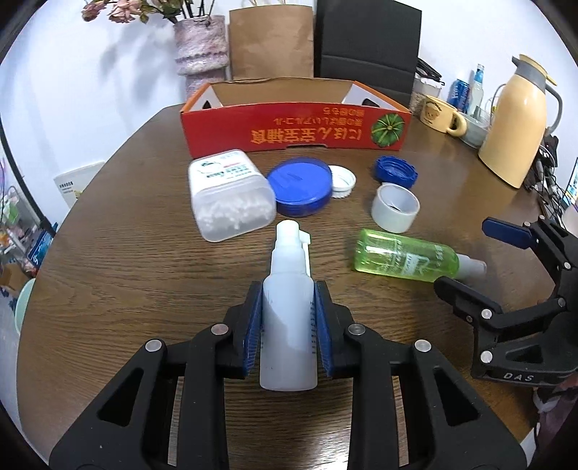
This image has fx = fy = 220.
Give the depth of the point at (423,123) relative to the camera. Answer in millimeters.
The depth is 457 mm.

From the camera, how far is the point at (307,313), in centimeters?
It's about 10.3 cm away.

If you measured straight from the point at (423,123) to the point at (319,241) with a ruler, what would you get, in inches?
About 20.3 in, straight-line.

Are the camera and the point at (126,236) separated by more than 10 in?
no

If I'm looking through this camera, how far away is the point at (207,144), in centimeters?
The depth is 26.1 cm.

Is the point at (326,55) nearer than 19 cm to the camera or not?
no

